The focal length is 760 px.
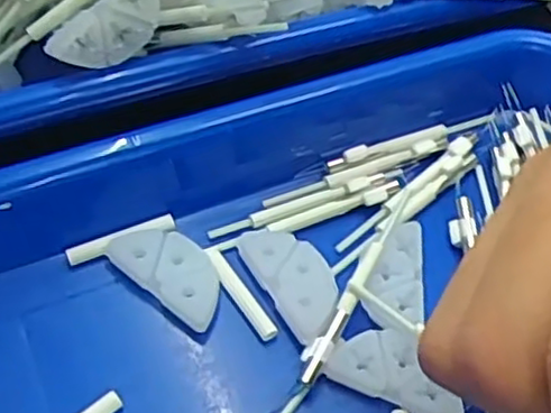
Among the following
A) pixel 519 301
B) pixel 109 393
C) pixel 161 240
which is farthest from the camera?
pixel 161 240

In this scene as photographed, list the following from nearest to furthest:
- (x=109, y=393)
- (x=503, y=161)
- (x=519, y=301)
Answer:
(x=519, y=301), (x=109, y=393), (x=503, y=161)

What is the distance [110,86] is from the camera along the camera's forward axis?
0.797 ft

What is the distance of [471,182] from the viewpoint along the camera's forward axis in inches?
10.32

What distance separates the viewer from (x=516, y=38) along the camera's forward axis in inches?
10.63

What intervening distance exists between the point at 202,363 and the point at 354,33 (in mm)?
125

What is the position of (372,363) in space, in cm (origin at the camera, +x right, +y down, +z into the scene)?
(2.7, 4.4, 21.4)

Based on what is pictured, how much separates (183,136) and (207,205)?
0.027m

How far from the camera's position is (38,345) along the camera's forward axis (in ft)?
0.721

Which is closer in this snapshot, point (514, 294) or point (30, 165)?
point (514, 294)

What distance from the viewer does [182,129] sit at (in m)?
0.234

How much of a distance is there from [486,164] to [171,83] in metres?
0.112

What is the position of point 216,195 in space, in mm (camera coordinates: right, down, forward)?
(-20, -4, 253)

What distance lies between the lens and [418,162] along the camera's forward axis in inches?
10.32

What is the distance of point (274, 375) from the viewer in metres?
0.216

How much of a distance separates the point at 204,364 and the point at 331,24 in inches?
4.84

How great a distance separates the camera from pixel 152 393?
211 mm

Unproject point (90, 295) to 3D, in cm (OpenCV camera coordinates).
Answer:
(-5.5, 2.7, 23.0)

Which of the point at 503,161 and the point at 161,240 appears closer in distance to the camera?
the point at 161,240

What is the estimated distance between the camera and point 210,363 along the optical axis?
21.8cm

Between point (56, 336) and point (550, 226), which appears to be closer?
point (550, 226)

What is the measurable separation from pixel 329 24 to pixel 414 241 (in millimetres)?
82

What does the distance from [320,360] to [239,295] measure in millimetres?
33
